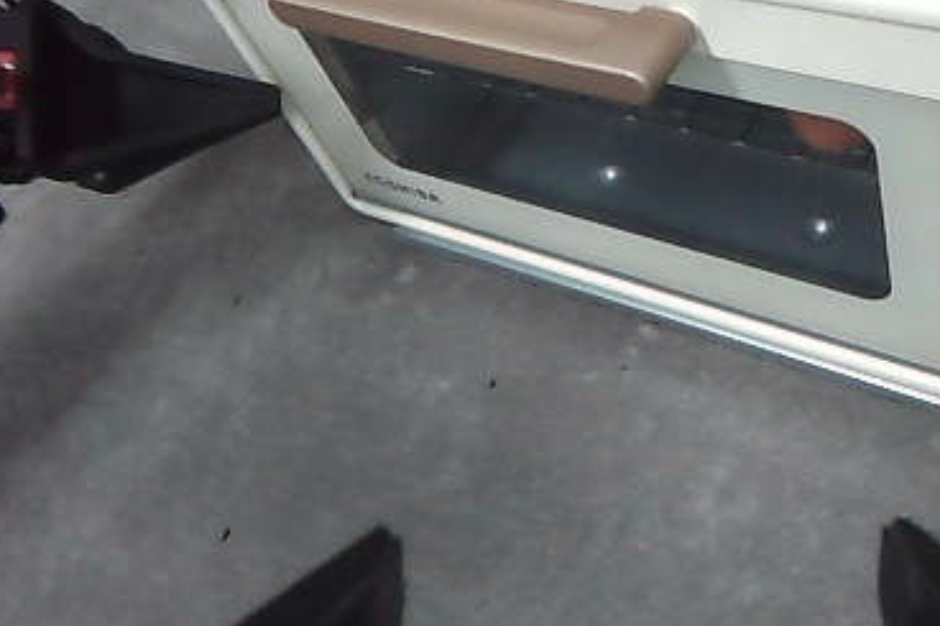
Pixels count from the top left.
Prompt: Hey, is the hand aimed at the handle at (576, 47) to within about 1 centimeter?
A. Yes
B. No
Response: B

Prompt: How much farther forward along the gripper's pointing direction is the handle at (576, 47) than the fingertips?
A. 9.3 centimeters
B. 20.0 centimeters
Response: B

